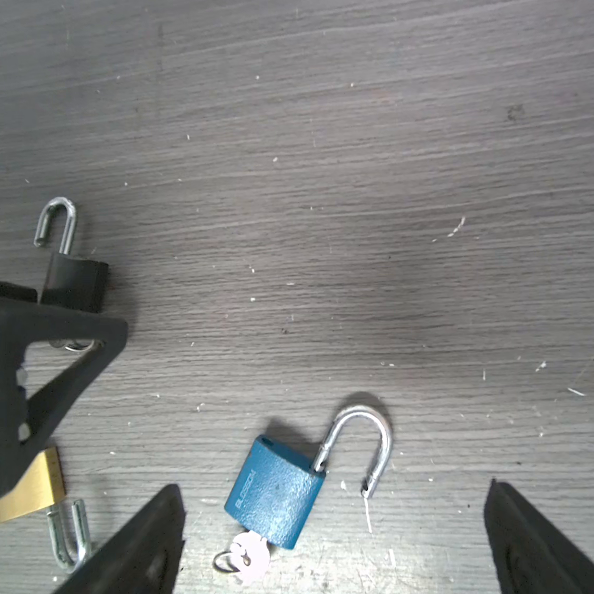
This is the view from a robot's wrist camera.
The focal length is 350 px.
Relative move from jaws to the pale key seen at (249, 557)? Roughly is fine. Tell me briefly. Answer: Go 0.04 m left, 0.09 m down and 0.04 m forward.
how far ahead along the gripper direction is the blue padlock seen at (274, 491)
Roughly is fine. Tell me briefly. Answer: 0.05 m forward.
Does the hand's line of travel pass the blue padlock seen at (274, 491) at a distance of 0.033 m or less? Answer: No.
